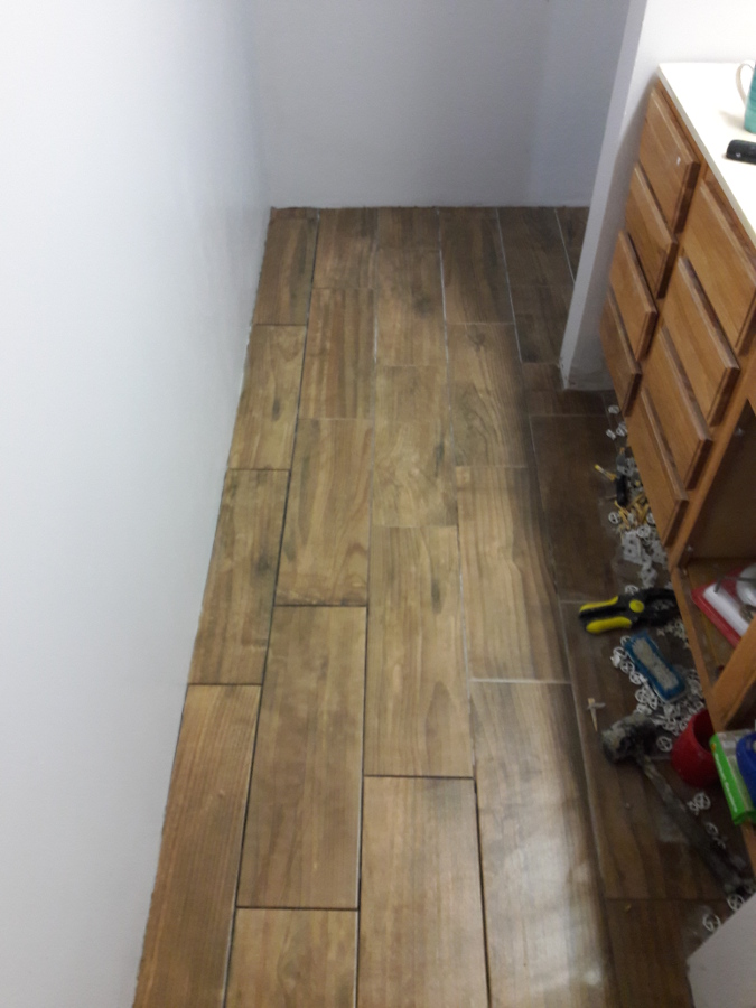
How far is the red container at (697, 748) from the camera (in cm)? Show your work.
Edges: (699, 710), (707, 788)
Real size parallel to the image plane ~ 14.3 cm
Size in the image = sqrt((707 - 699)**2 + (788 - 710)**2) = 78 px
Focal length ~ 820 px
Distance from the camera = focal length * real size / size in the image = 820 * 14.3 / 78 = 150.3 cm
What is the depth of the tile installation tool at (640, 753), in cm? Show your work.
Edges: (619, 720), (729, 898)
Real size parallel to the image plane ~ 37.6 cm
Size in the image = sqrt((729 - 619)**2 + (898 - 720)**2) = 209 px
Distance from the camera = focal length * real size / size in the image = 820 * 37.6 / 209 = 147.5 cm
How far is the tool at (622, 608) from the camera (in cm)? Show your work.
Edges: (579, 620), (676, 603)
Real size parallel to the image plane ~ 21.2 cm
Size in the image = sqrt((676 - 579)**2 + (620 - 603)**2) = 98 px
Distance from the camera = focal length * real size / size in the image = 820 * 21.2 / 98 = 177.4 cm
